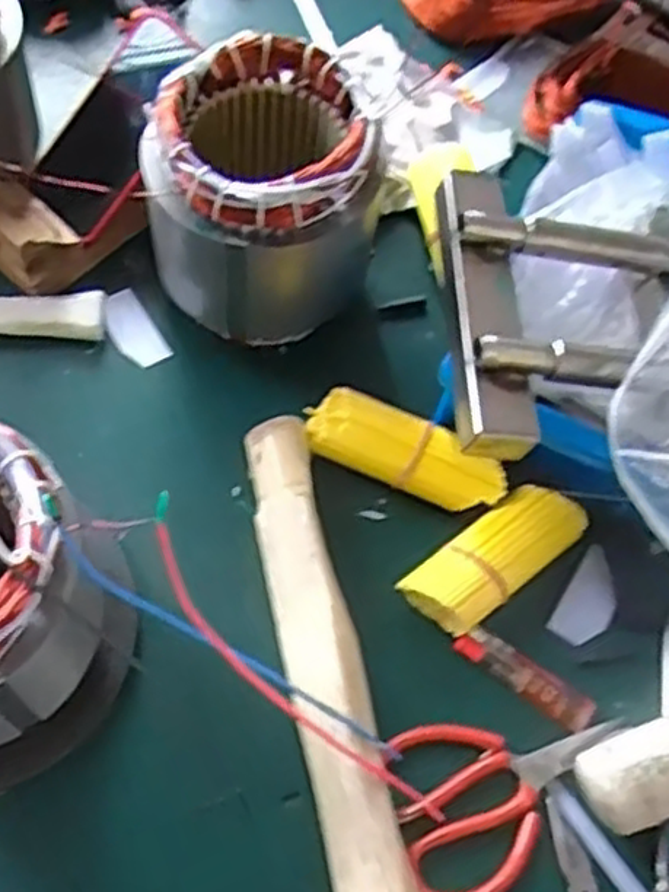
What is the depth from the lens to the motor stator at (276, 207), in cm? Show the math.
Opposite edges: (257, 31), (257, 346)
True size across the view ≈ 21.7 cm
Size in pixels = 346 - 31 = 315 px
Focal length ≈ 920 px
Depth = focal length * true size / size in pixels = 920 * 21.7 / 315 = 63.4 cm
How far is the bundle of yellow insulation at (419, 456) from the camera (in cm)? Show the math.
Opposite edges: (305, 409), (505, 495)
True size across the view ≈ 14.6 cm
Size in pixels = sqrt((505 - 305)^2 + (495 - 409)^2) = 218 px
Depth = focal length * true size / size in pixels = 920 * 14.6 / 218 = 61.6 cm
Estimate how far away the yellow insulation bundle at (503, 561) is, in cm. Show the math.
Opposite edges: (422, 615), (570, 498)
True size across the view ≈ 12.0 cm
Size in pixels = sqrt((570 - 422)^2 + (615 - 498)^2) = 189 px
Depth = focal length * true size / size in pixels = 920 * 12.0 / 189 = 58.4 cm
